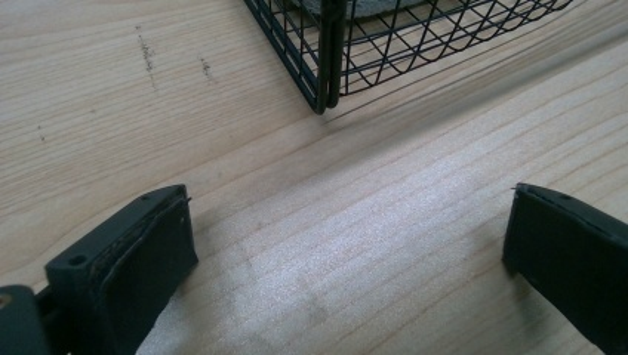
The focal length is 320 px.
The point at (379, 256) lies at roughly 9.6 cm from the camera.
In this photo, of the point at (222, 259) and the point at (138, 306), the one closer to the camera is the point at (138, 306).
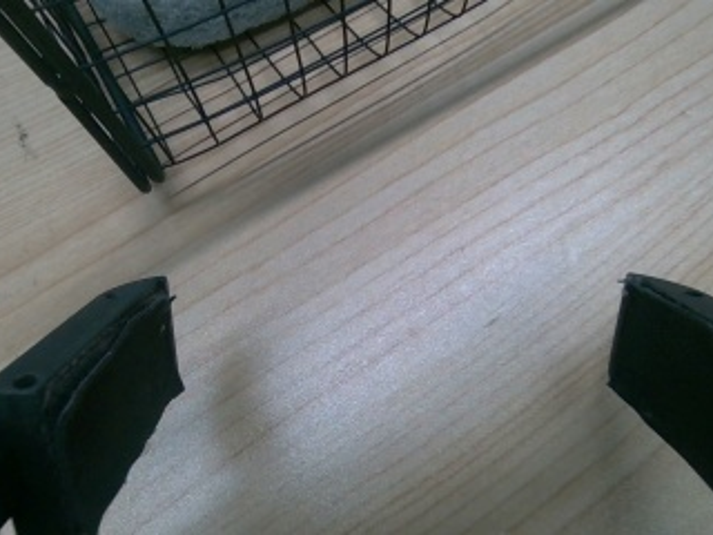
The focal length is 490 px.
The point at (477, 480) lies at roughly 10.3 cm from the camera.
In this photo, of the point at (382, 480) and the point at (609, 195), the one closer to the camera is the point at (382, 480).
